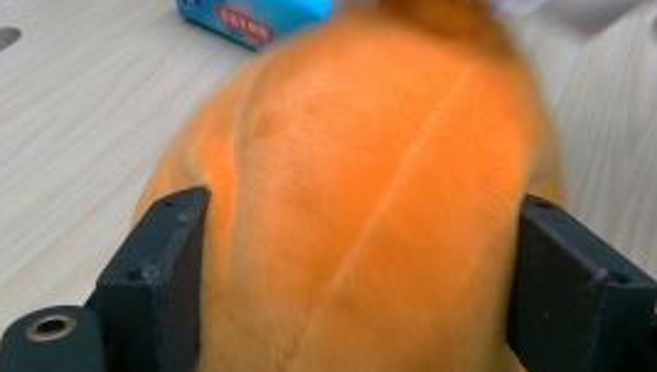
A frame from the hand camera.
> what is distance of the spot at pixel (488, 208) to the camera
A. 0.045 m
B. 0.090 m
B
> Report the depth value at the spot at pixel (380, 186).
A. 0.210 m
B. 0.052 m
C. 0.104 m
C
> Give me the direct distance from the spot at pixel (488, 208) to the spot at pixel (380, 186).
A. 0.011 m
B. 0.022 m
B
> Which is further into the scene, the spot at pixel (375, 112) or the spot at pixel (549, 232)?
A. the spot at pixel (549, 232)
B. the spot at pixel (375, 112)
B
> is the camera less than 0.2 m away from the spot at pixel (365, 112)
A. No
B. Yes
B
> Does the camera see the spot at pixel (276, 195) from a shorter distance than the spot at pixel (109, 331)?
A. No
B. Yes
A
